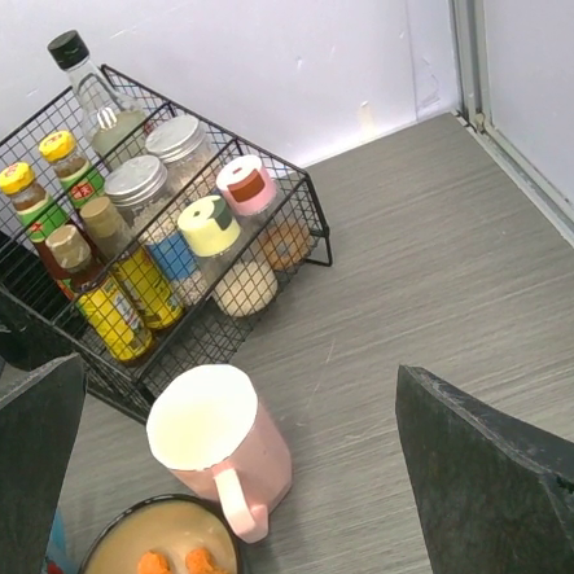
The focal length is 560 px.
Rotating the image by a full turn, which half holds the bowl at (x=174, y=524), left or right?
left
Should the camera swing right or left to bring the bowl at (x=174, y=524) toward the centre of the view?
left
